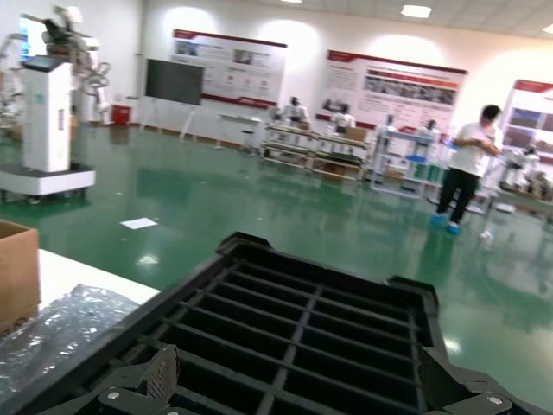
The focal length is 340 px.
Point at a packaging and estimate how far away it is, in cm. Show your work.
Location: (20, 289)
Endpoints: (20, 226), (20, 325)
Apparent span = 325 − 226 = 99 px
Real span ≈ 14.1 cm
Distance from the camera = focal length × real span ÷ apparent span = 340 × 14.1 ÷ 99 = 48.4 cm
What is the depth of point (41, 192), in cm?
271.6
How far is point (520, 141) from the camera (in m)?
5.873
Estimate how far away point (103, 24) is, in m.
6.569
